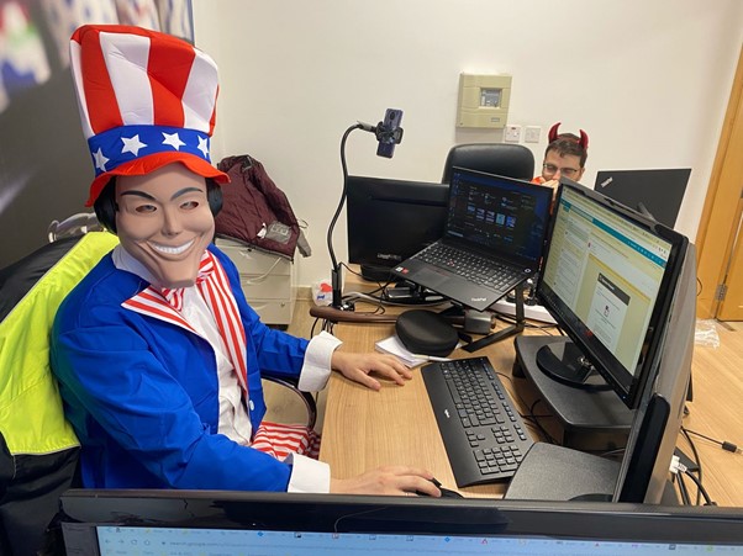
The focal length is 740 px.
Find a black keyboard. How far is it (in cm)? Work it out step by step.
Location: (475, 421)
Endpoints: (449, 361), (501, 478)
Size in the image = sqrt((501 - 449)**2 + (478 - 361)**2) = 128 px
Real size ~ 25.7 cm
Depth = focal length * real size / size in the image = 740 * 25.7 / 128 = 148.6 cm
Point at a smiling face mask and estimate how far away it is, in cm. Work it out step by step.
Location: (166, 222)
Endpoints: (152, 171), (180, 286)
Size in the image = sqrt((180 - 152)**2 + (286 - 171)**2) = 118 px
Real size ~ 20.9 cm
Depth = focal length * real size / size in the image = 740 * 20.9 / 118 = 131.1 cm
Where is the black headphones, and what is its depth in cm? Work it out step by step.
Location: (111, 207)
Endpoints: (93, 207), (221, 195)
Size in the image = sqrt((221 - 93)**2 + (207 - 195)**2) = 129 px
Real size ~ 22.7 cm
Depth = focal length * real size / size in the image = 740 * 22.7 / 129 = 130.2 cm
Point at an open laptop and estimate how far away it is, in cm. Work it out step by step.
Location: (484, 239)
Endpoints: (435, 291), (535, 185)
Size in the image = sqrt((535 - 435)**2 + (291 - 185)**2) = 146 px
Real size ~ 37.0 cm
Depth = focal length * real size / size in the image = 740 * 37.0 / 146 = 187.5 cm
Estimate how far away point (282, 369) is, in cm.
175.0
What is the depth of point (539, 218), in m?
1.77
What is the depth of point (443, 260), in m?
1.97
